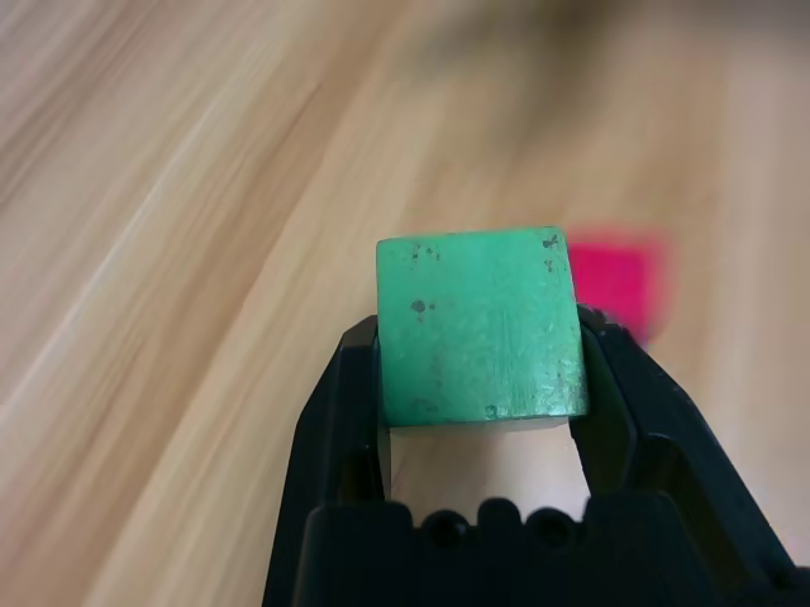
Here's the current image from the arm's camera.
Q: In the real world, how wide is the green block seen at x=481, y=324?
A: 1.6 in
